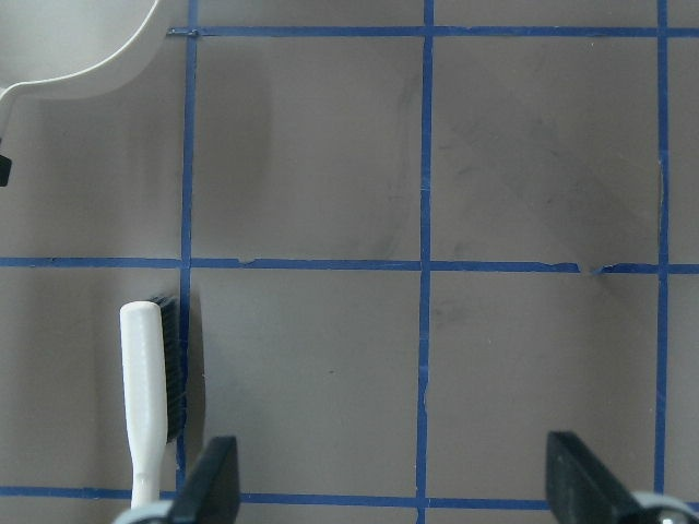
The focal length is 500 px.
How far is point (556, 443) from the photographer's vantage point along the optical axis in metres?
0.138

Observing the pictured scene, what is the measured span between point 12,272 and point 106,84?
0.806ft

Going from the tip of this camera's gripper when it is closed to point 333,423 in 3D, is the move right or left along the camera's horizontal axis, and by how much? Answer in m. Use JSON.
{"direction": "left", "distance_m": 0.033}

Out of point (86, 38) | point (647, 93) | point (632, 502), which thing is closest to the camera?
point (632, 502)

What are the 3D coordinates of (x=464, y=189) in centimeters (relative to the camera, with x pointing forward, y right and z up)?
(50.8, 10.9, 7.0)

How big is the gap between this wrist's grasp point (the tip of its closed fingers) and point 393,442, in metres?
0.371

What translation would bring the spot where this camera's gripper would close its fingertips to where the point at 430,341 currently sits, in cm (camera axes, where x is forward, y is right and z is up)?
(34.8, 6.4, -2.3)

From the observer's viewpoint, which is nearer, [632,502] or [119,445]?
[632,502]

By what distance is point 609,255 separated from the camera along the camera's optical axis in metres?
0.503

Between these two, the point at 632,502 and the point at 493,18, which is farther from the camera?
the point at 493,18

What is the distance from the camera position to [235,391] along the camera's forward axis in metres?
0.513

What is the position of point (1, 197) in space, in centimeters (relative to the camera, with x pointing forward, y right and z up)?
(51.8, -36.6, 6.4)

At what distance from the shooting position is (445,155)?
20.02 inches

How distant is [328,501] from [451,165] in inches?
14.24

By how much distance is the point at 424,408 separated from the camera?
50.7 cm

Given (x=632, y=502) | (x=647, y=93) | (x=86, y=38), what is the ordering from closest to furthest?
(x=632, y=502) → (x=86, y=38) → (x=647, y=93)

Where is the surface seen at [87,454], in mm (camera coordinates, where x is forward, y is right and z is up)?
(517, -276, -202)

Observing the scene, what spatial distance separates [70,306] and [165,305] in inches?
4.26

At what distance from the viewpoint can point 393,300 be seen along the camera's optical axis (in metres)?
0.509

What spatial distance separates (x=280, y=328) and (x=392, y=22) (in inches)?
13.00

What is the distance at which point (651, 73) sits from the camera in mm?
503

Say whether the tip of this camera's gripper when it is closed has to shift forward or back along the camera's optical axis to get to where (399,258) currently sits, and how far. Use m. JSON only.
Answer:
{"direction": "forward", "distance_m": 0.350}

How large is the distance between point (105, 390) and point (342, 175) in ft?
1.076

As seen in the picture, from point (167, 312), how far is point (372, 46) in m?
0.337

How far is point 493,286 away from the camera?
1.661 feet

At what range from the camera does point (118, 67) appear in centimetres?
39.6
